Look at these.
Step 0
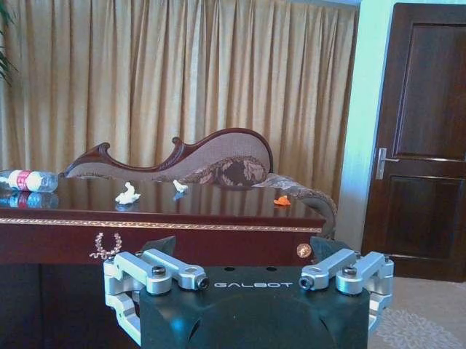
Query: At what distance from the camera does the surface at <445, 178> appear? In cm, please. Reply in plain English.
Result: 212 centimetres, roughly.
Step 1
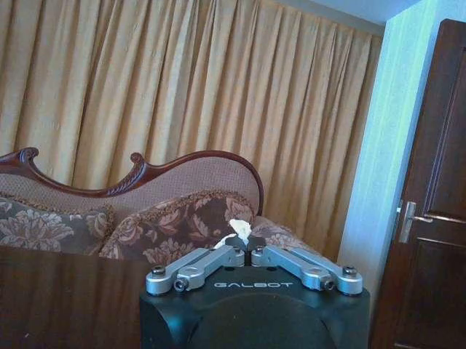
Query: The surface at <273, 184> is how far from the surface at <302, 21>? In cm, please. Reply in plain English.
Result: About 139 centimetres, straight-line.
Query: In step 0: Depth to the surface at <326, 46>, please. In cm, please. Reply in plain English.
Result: 294 centimetres, roughly.
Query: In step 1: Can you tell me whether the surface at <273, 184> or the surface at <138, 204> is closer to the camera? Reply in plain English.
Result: The surface at <138, 204> sits closer.
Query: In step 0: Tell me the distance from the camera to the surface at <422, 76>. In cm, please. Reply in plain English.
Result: Depth: 204 centimetres.
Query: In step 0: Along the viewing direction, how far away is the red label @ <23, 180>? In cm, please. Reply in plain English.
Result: It's 85 centimetres away.
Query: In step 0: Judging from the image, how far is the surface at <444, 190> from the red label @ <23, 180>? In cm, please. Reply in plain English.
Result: Approximately 258 centimetres.
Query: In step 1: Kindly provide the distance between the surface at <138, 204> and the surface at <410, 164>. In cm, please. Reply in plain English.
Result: It comes to 157 centimetres.
